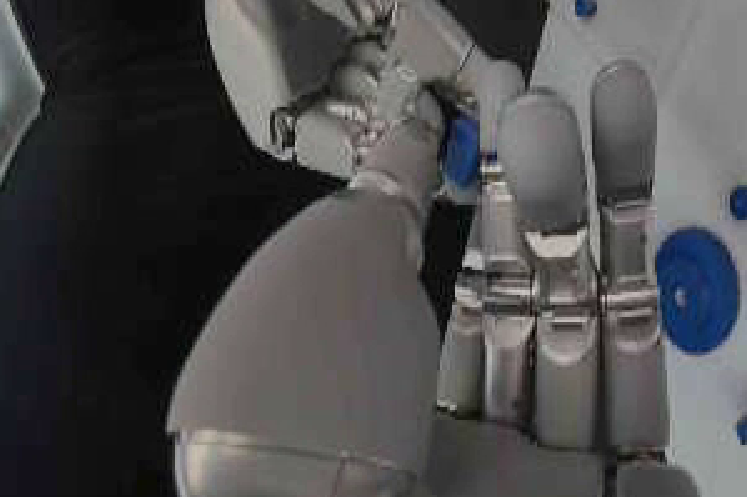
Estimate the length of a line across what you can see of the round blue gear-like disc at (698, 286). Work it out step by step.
True size ≈ 5.7 cm
Opposite edges: (698, 228), (698, 353)
Apparent size = 353 - 228 = 125 px
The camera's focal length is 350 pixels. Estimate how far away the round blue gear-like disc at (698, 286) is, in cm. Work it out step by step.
Depth = focal length × true size / apparent size = 350 × 5.7 / 125 = 16.0 cm
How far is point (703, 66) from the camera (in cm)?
14.4
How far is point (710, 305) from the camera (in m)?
0.148
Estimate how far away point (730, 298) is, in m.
0.140
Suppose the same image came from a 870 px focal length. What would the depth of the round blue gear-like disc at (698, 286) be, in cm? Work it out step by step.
Depth = focal length × true size / apparent size = 870 × 5.7 / 125 = 39.7 cm
